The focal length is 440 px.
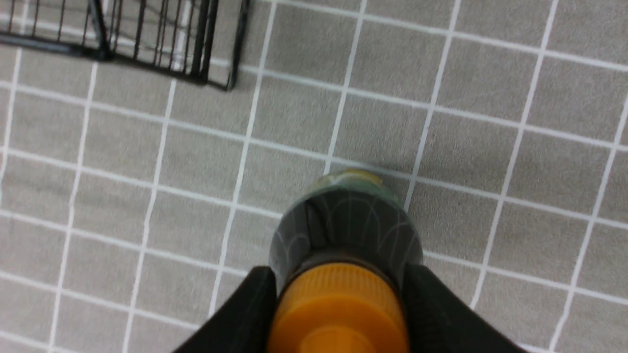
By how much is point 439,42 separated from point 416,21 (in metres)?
0.018

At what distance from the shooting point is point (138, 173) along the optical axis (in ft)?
0.887

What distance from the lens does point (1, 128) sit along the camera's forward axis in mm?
276

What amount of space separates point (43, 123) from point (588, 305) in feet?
1.139

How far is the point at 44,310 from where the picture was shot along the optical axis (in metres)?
0.291

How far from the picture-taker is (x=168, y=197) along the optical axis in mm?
273

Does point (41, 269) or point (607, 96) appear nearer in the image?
point (607, 96)

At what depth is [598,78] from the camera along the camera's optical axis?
250 mm

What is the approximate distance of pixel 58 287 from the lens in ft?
0.946

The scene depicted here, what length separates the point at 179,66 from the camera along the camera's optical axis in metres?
0.265

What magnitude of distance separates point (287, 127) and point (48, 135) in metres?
0.148

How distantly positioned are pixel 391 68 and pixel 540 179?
0.358 feet

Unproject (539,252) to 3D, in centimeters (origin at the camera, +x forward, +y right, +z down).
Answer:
(26.6, 12.9, 4.1)

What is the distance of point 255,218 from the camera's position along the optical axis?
10.72 inches

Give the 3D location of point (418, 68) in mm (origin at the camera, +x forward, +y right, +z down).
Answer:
(253, 54, -66)

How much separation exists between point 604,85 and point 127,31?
0.275 m

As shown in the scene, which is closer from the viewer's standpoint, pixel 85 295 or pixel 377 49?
pixel 377 49

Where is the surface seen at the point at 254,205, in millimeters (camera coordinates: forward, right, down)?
(270, -42, 13)

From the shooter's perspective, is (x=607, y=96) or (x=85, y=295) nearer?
(x=607, y=96)

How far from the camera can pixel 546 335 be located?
0.884 feet

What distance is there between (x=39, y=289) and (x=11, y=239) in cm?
3.7
